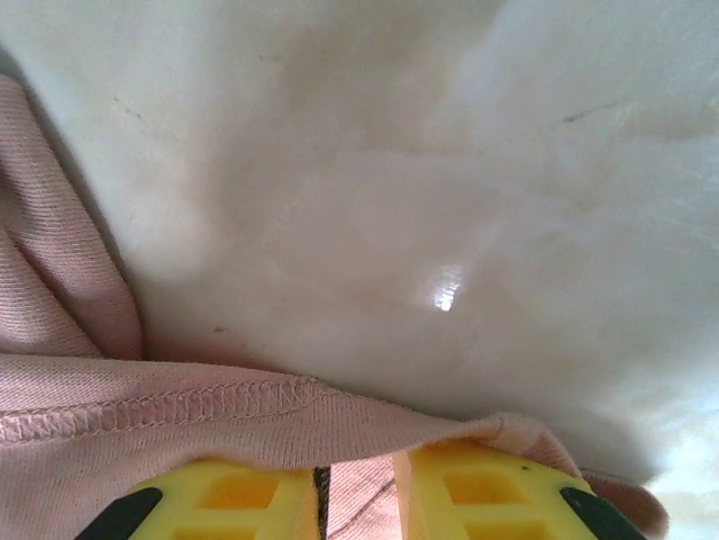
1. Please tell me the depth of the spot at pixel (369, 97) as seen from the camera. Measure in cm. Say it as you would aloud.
six centimetres
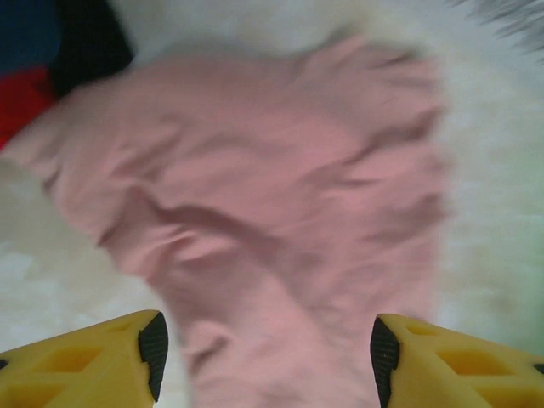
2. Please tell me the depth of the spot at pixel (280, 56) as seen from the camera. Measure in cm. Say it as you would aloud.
twenty-four centimetres
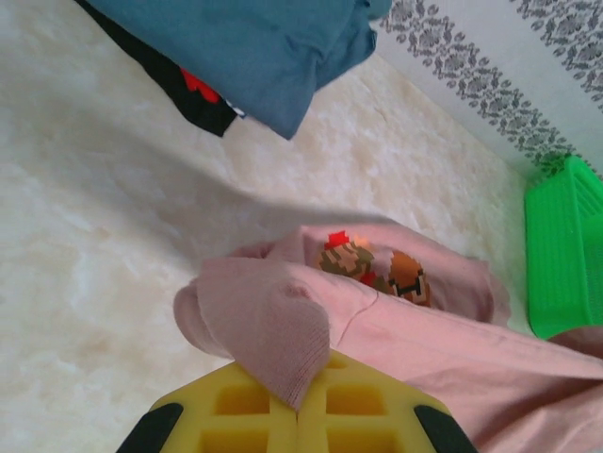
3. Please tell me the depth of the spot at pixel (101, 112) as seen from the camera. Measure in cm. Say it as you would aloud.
thirty-one centimetres
